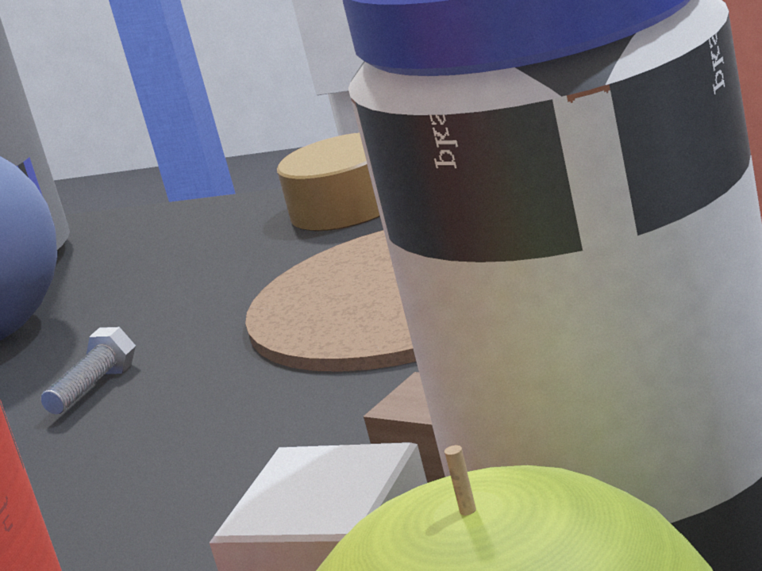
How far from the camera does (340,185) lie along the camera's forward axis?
1.799 ft

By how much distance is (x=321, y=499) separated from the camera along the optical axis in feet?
1.04

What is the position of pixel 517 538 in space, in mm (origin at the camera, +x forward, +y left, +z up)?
(229, -19, -35)

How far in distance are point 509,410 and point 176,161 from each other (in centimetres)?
239.8

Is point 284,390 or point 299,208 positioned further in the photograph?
point 299,208

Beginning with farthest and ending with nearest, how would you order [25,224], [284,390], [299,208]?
[299,208], [25,224], [284,390]

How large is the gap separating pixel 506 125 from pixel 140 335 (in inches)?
10.47

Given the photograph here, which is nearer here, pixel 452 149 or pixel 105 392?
pixel 452 149

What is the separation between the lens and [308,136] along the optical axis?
10.922 ft

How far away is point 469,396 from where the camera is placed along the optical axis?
0.960ft

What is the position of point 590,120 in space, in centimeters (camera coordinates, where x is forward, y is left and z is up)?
(26.3, -3.3, 2.6)

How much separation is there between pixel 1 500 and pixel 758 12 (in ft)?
0.76

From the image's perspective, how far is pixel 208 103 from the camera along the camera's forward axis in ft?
8.73

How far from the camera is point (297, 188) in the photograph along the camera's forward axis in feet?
1.82

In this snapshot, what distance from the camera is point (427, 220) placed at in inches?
11.02

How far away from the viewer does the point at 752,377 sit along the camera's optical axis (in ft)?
0.96

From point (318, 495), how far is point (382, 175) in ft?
0.23
